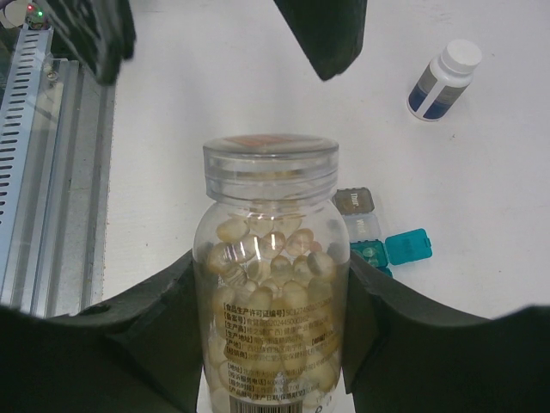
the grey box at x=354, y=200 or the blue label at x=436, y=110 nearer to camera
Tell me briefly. That would be the grey box.
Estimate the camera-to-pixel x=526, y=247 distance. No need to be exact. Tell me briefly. About 36 cm from the camera.
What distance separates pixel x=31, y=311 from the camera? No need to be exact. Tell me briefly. 30 cm from the camera.
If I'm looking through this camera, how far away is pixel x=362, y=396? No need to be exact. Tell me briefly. Around 10 cm.
